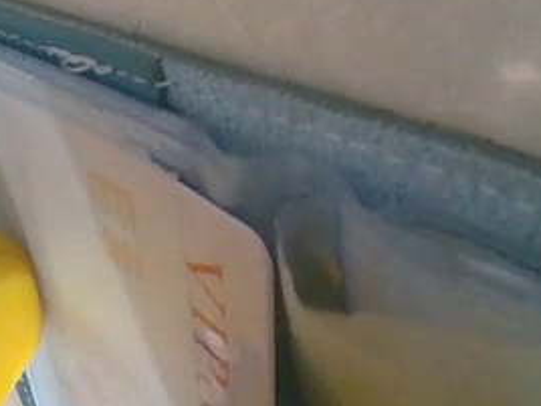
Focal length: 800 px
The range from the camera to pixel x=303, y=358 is 8 cm.
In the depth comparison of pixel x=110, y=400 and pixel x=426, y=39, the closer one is pixel x=426, y=39.
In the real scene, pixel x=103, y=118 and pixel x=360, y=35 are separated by 3 cm, point to point.
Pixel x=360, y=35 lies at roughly 6 cm from the camera.
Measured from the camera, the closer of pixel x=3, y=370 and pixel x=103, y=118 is pixel x=103, y=118.
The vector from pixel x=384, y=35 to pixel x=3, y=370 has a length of 8 cm.
